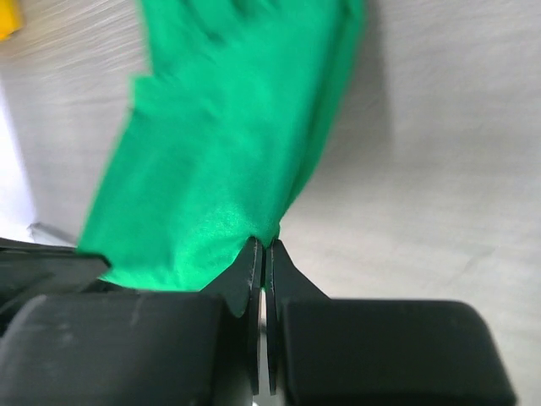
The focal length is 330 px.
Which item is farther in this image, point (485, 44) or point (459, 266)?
point (459, 266)

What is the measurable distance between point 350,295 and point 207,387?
0.253 m

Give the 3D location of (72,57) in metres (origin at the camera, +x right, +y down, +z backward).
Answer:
(-0.257, -0.186, -0.422)

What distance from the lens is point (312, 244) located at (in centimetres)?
27.9

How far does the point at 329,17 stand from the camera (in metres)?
0.205

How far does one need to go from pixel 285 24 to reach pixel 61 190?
512 millimetres

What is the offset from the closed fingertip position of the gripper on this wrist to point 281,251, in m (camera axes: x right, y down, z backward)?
(0.006, 0.000, 0.030)

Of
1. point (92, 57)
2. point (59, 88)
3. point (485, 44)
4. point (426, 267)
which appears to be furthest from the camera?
point (59, 88)

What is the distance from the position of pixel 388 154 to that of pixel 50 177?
0.590 metres

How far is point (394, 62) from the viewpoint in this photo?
0.662 ft

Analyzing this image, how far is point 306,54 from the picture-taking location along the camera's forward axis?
216 mm

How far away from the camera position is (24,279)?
0.226 metres

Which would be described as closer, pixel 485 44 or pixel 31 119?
pixel 485 44

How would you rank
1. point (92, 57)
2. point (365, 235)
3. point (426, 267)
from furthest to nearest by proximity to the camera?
point (92, 57)
point (365, 235)
point (426, 267)

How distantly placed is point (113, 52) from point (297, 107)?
26.6cm

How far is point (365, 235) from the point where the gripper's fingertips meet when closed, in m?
0.122

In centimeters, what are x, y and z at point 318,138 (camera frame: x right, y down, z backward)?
(3.2, -4.4, -22.8)

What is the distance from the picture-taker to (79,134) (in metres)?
0.470

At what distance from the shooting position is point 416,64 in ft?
0.640

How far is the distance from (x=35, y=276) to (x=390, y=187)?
25.3 centimetres

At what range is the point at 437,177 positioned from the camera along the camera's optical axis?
0.205 meters

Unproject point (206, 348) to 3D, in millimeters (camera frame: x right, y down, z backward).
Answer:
(-7, 16, -35)

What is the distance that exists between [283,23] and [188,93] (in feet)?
0.368

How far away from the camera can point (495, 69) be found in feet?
0.569

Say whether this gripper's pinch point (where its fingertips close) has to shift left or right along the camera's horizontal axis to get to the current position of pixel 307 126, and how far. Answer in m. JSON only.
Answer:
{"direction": "right", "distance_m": 0.026}

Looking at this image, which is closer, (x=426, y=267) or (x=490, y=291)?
(x=490, y=291)

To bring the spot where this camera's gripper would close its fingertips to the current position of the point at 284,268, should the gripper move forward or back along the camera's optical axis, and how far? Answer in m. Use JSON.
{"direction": "back", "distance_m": 0.049}
